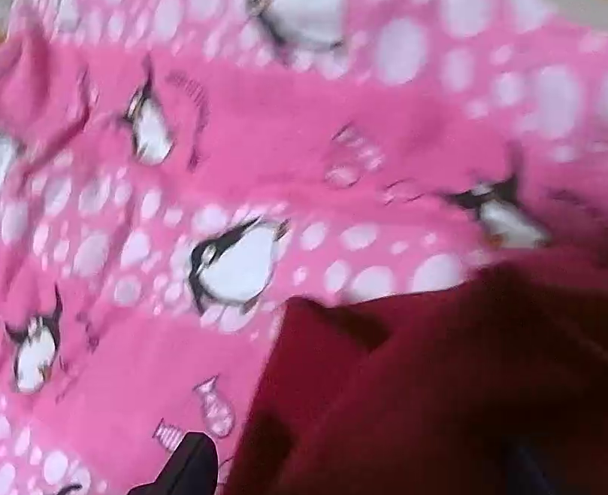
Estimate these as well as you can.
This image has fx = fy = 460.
Operator: Guess how far the blanket at (x=125, y=208) is from the lens. [inches]
Robot: The range from the camera to the blanket at (x=125, y=208) is 9.1 inches.
Operator: Tell me the distance from the camera to the spot at (x=155, y=275). [inches]
Robot: The camera depth at the spot at (x=155, y=275) is 8.5 inches.
